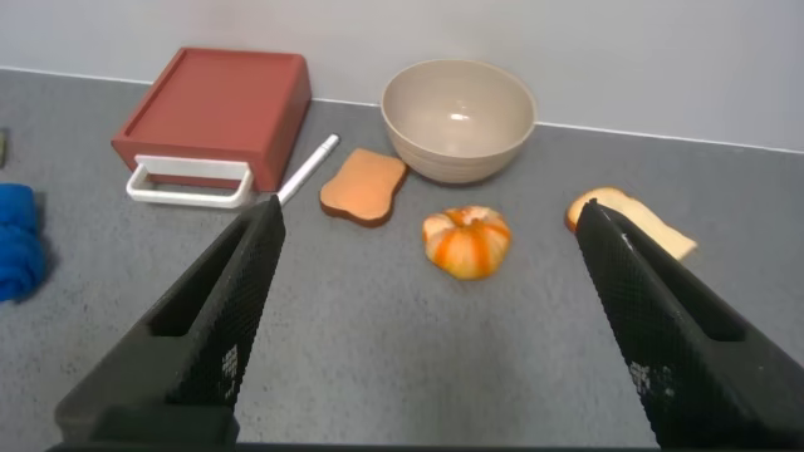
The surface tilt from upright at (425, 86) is 26 degrees.
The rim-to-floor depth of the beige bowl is 0.08 m.
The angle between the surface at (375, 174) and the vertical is 90 degrees.
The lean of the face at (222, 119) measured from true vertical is 89 degrees.
